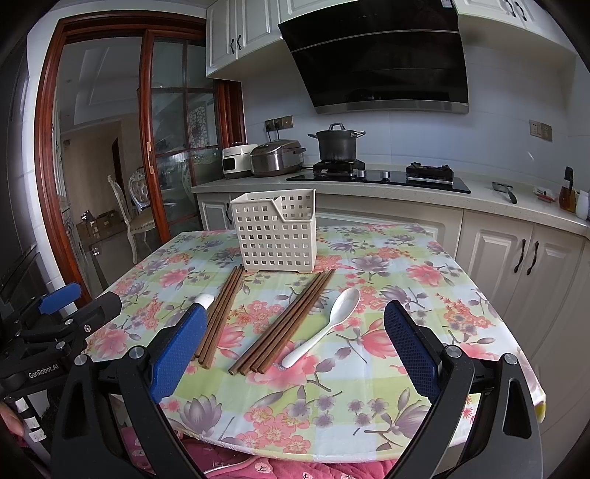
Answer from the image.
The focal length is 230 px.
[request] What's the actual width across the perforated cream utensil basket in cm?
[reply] ~14.8 centimetres.
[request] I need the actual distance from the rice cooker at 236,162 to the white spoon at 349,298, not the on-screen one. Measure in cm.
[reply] ~132.0 centimetres.
